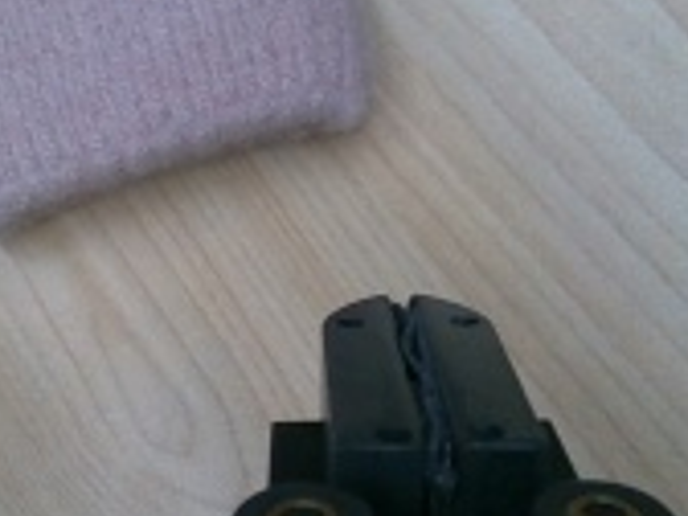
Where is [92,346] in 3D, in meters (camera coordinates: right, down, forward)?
(-0.046, 0.016, 0.161)

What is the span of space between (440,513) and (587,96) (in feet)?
0.353

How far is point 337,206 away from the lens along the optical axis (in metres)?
0.163

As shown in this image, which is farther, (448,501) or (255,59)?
(255,59)

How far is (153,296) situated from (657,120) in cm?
9.6

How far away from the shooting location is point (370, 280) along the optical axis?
16.1 centimetres

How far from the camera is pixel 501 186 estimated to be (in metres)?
0.162

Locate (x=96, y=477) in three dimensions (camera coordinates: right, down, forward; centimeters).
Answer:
(-4.5, 4.0, 15.8)

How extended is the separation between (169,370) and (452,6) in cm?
8.5

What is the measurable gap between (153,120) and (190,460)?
60 millimetres

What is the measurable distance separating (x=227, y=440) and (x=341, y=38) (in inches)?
2.90

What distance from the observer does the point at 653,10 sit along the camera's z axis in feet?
0.542

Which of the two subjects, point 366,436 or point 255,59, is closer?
point 366,436

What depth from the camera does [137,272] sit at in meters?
0.163

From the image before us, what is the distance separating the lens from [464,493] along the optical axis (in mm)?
75

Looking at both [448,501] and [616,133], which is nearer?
[448,501]

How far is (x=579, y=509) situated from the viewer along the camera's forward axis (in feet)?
0.234

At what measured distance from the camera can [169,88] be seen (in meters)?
0.156

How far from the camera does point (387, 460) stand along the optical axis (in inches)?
3.01

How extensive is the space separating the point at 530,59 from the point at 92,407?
0.334 feet

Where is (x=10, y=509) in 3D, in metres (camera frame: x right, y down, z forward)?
(-0.061, 0.046, 0.158)
